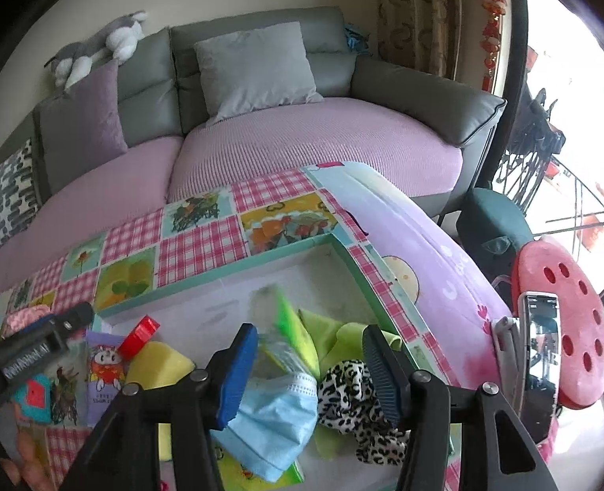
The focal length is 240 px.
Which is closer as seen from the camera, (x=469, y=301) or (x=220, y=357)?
(x=220, y=357)

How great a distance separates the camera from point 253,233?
312 mm

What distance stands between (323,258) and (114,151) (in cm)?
85.7

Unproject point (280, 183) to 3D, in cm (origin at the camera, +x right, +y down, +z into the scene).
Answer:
(-3.4, -10.1, 38.7)

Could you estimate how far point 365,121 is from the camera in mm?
604

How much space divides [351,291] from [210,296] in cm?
14.6

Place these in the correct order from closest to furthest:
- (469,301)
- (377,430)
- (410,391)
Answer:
(410,391) < (377,430) < (469,301)

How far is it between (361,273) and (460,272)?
142mm

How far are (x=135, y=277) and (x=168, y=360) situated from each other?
0.620 ft

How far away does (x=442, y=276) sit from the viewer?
0.24 metres

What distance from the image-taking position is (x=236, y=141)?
1.821 ft

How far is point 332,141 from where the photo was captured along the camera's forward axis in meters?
0.52

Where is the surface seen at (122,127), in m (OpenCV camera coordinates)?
(-0.692, -0.473, 0.667)

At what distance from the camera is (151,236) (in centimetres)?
32.9

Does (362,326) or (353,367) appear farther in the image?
(362,326)

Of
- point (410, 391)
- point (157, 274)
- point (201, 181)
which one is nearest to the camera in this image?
point (410, 391)

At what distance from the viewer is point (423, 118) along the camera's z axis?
641 mm

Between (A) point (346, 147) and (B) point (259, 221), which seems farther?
(A) point (346, 147)

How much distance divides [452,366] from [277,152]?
0.48 metres

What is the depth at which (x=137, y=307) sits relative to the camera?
21.9 centimetres

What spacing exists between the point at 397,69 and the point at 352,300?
1.03m

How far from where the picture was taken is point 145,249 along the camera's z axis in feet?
1.02

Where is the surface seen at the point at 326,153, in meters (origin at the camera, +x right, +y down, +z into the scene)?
(0.051, -0.196, 0.491)
